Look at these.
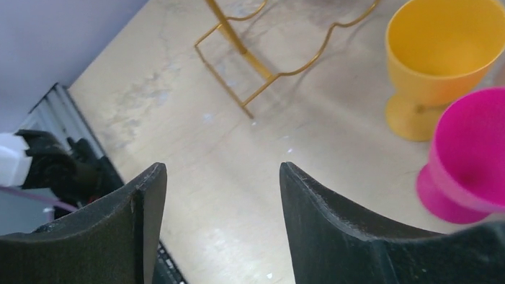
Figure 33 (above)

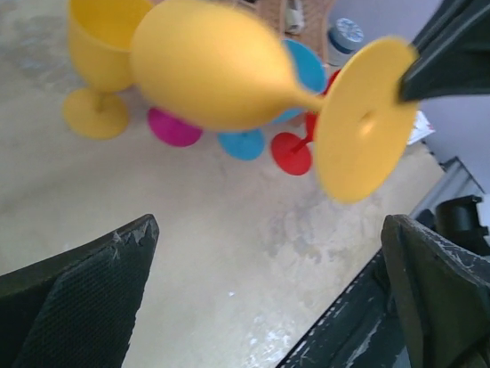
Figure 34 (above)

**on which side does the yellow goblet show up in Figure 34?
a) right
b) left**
b

